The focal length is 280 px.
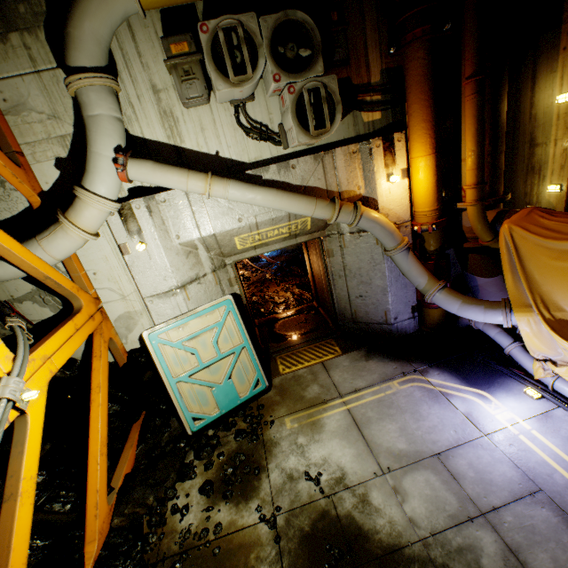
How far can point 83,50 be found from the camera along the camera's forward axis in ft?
11.7

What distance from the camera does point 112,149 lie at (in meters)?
3.96

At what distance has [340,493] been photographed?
3.64 meters

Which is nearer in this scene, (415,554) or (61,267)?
(415,554)

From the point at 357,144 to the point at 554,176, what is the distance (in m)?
3.40

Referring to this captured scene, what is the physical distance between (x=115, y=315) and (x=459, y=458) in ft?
19.5

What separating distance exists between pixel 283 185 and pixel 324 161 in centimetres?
82

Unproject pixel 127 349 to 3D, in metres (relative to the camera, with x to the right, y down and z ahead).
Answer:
(-3.10, 1.29, 5.61)

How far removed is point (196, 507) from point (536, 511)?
4.05 metres

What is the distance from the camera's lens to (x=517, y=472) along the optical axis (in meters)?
3.40

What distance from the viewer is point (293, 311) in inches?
326

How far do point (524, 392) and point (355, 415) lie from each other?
101 inches

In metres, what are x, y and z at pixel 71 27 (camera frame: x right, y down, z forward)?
(-2.59, -3.13, 3.46)

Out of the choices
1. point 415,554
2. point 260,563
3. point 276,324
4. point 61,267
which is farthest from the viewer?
point 276,324

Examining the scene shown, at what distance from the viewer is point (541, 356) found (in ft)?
14.2

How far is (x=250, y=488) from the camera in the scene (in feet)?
13.0

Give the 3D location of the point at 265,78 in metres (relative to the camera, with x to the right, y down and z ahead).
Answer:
(-0.28, -3.20, 4.42)

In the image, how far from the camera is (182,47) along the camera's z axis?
156 inches

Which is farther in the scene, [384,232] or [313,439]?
[384,232]

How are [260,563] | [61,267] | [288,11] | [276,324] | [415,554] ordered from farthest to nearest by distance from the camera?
[276,324]
[61,267]
[288,11]
[260,563]
[415,554]

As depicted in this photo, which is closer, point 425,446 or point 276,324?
point 425,446

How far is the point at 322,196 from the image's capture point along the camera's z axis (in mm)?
5098

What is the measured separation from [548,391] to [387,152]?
4521 mm
